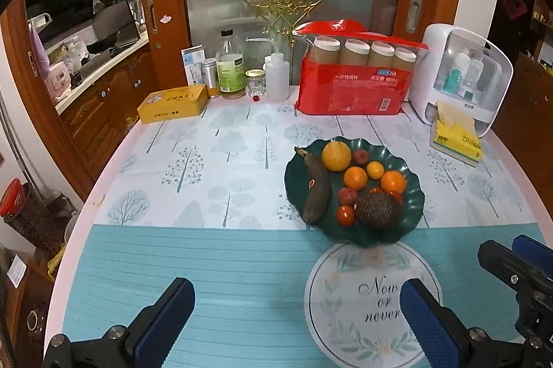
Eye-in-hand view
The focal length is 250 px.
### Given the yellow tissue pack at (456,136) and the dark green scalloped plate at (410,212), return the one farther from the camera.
The yellow tissue pack lies farther out.

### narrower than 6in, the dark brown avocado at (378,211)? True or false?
True.

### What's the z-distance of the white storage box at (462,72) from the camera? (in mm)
It's roughly 492mm from the lens.

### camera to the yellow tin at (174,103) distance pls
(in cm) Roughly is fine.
Somewhere near 53cm.

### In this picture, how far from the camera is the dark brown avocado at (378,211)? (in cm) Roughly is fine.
33cm from the camera.

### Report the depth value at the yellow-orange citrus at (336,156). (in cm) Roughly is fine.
It's 41cm away.

